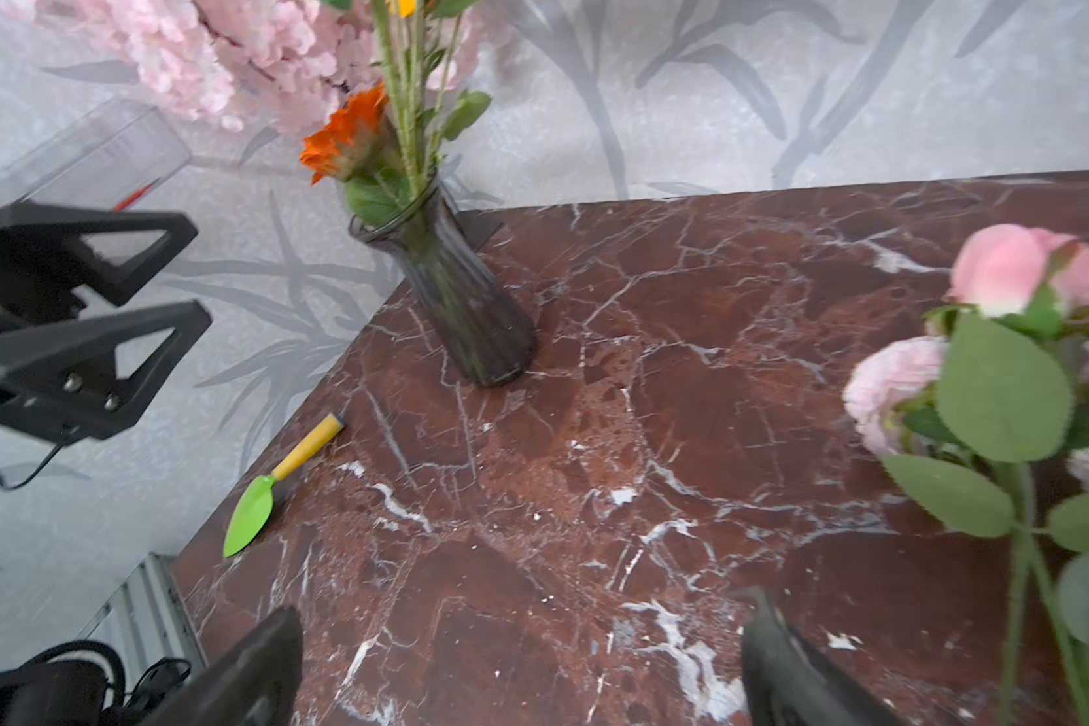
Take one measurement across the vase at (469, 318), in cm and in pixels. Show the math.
True size ≈ 20.7 cm
Edge pixels: (400, 214), (511, 381)
Apparent size = √((511 − 400)² + (381 − 214)²) = 201 px
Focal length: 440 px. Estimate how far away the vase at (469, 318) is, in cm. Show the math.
Distance = focal length × true size / apparent size = 440 × 20.7 / 201 = 45.3 cm
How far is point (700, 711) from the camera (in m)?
0.27
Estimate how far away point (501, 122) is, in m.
0.67
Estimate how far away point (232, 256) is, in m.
0.66
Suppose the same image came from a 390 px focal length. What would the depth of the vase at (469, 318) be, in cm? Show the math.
Distance = focal length × true size / apparent size = 390 × 20.7 / 201 = 40.2 cm
